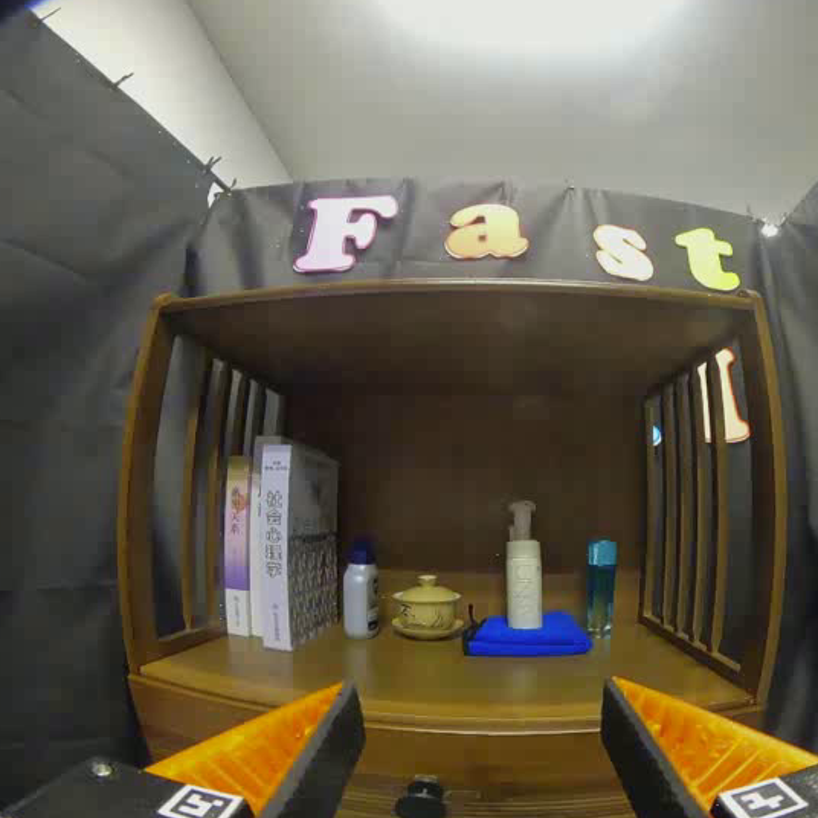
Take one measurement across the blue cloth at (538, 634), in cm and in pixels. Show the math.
Real size: about 11.9 cm
Opposite edges: (476, 634), (585, 634)
Size in the image = 585 - 476 = 109 px
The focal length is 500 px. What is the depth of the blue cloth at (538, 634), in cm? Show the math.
Distance = focal length * real size / size in the image = 500 * 11.9 / 109 = 54.6 cm
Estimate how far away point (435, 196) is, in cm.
140.2
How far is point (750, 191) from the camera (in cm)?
187.4
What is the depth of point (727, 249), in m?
1.369
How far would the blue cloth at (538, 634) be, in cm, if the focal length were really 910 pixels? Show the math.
Distance = focal length * real size / size in the image = 910 * 11.9 / 109 = 99.3 cm
